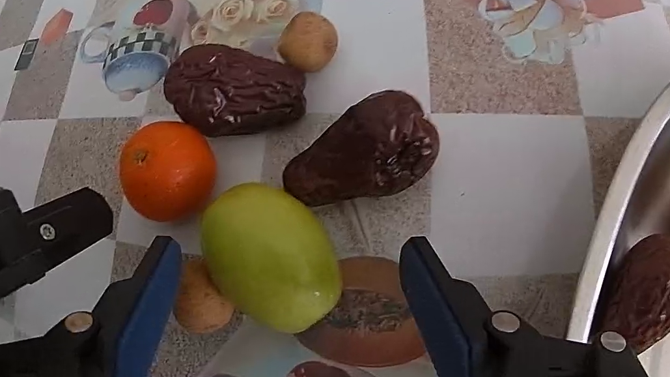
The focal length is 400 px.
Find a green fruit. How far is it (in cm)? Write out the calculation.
Pixel: (269, 255)
Endpoints: (214, 200), (326, 312)
Size in pixels = √((326 - 214)² + (312 - 200)²) = 158 px
True size ≈ 4.8 cm
Depth = focal length × true size / size in pixels = 400 × 4.8 / 158 = 12.2 cm
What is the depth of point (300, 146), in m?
0.16
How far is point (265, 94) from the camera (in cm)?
14.6
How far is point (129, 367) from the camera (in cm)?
6.8
